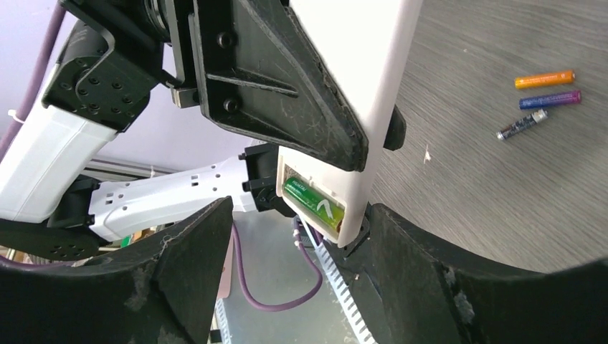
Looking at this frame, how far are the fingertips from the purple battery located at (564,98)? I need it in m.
About 0.26 m
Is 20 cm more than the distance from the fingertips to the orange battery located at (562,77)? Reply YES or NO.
NO
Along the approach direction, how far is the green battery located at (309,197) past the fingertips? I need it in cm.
About 1 cm
